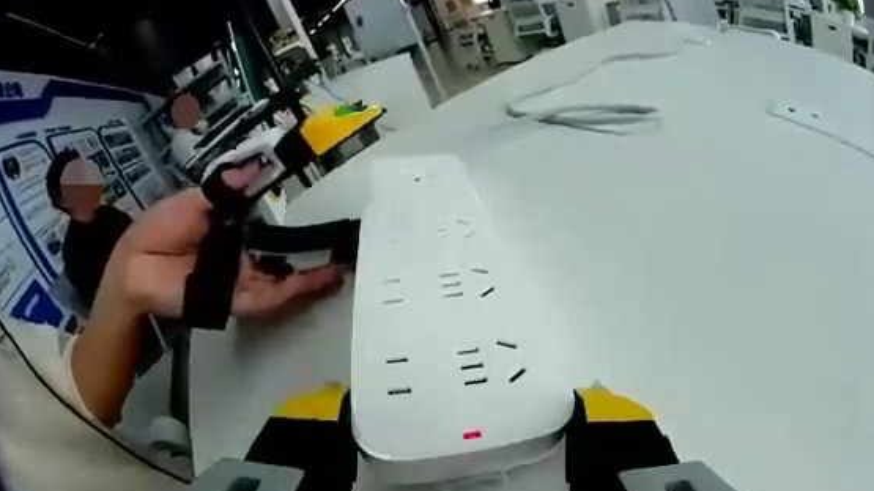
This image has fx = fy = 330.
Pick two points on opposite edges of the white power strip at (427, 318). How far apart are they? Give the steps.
True size ≈ 7.0 cm
Endpoints: (354, 324), (533, 311)
Size in pixels = √((533 − 354)² + (324 − 311)²) = 179 px
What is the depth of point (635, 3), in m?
2.222
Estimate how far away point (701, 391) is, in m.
0.099
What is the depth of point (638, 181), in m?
0.208
